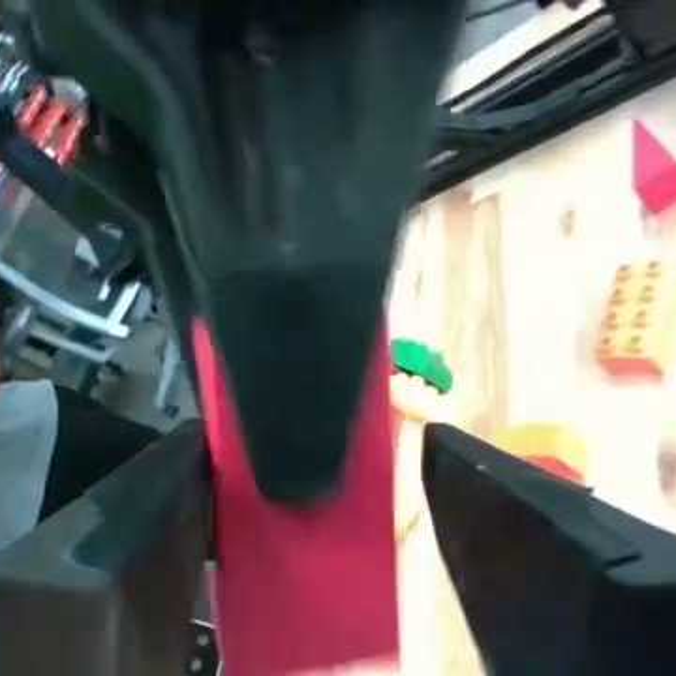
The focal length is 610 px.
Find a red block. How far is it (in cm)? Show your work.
Location: (661, 184)
Opposite edges: (633, 139), (674, 204)
Size in pixels = sqrt((674 - 633)**2 + (204 - 139)**2) = 77 px
Real size ~ 5.1 cm
Distance = focal length * real size / size in pixels = 610 * 5.1 / 77 = 40.4 cm
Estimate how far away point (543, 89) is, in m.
0.515
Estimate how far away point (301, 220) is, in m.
0.081
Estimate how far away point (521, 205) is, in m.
0.492
